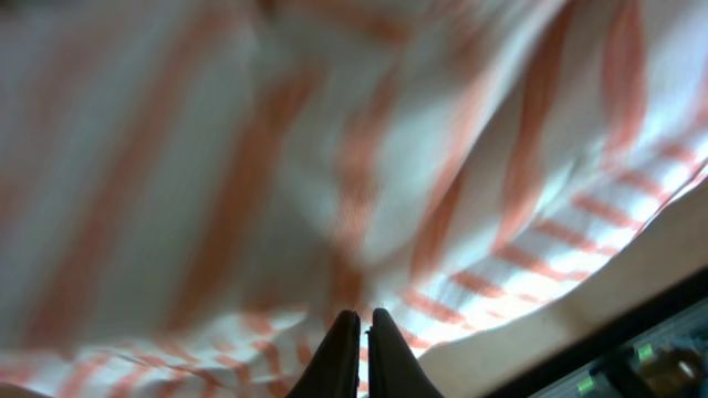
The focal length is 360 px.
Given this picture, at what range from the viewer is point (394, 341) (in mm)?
73

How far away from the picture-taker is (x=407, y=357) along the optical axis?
0.07 metres
